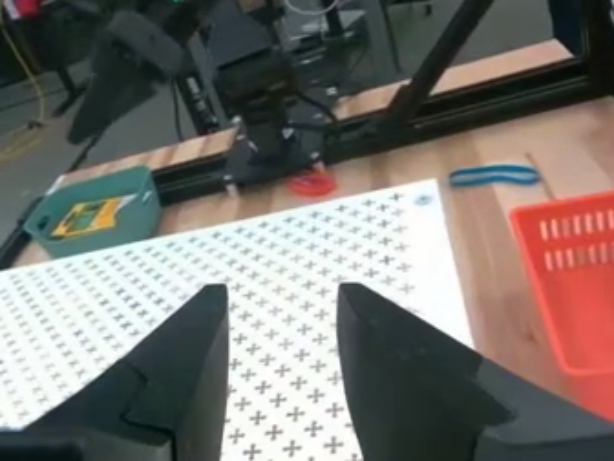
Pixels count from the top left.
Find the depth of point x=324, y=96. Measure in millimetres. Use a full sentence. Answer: The distance from the camera to point x=324, y=96 is 796 mm.
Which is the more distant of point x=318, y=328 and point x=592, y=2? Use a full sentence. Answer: Measured from the camera, the farther of point x=318, y=328 and point x=592, y=2 is point x=592, y=2.
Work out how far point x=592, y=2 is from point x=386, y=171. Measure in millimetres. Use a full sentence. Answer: As the crow flies, point x=592, y=2 to point x=386, y=171 is 249 mm.
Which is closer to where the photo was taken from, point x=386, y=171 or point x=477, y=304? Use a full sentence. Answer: The nearer to the camera, of point x=386, y=171 and point x=477, y=304, is point x=477, y=304.
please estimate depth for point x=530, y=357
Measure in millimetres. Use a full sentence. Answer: From the lens, point x=530, y=357 is about 404 mm away.
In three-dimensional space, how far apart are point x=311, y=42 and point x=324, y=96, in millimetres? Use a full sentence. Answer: Measured point to point, point x=311, y=42 and point x=324, y=96 are 2435 mm apart.
